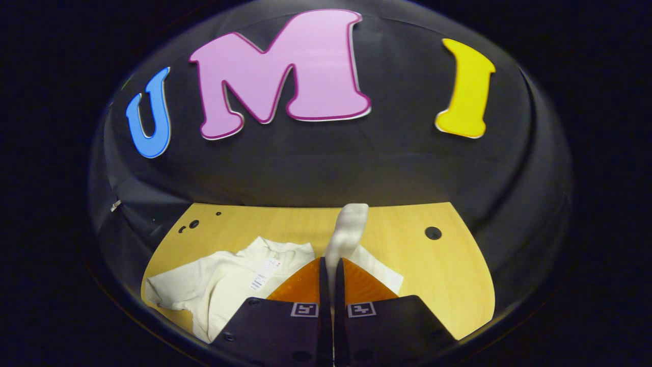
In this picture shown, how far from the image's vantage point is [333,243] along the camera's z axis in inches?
5.95

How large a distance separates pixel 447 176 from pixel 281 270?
53.7cm

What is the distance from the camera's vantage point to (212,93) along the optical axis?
20.9 centimetres

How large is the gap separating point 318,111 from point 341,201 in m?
0.302

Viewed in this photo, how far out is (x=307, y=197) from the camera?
0.471 m

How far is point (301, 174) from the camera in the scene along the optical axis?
1.303ft

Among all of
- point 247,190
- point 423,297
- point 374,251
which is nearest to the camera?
point 423,297

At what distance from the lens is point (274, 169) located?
38.5 centimetres

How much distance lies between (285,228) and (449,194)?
55.4 cm

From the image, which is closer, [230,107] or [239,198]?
[230,107]

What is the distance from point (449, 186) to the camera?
41.7 cm

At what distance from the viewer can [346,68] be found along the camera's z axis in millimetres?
206

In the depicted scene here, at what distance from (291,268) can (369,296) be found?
0.316 metres

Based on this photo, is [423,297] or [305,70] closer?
[305,70]

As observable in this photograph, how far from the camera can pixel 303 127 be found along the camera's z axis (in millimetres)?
297

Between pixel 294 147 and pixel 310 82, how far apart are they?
0.158 m

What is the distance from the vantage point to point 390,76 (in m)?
0.213

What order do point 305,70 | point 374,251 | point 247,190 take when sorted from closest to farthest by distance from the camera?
point 305,70 → point 374,251 → point 247,190

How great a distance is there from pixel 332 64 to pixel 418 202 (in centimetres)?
49.8

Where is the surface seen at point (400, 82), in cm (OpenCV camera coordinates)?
(13.7, -22.3, 21.9)

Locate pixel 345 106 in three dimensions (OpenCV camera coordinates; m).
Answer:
(0.033, -0.169, 0.264)

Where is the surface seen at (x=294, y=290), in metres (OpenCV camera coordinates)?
(-0.021, 0.075, 0.085)

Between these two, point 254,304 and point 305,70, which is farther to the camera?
point 305,70
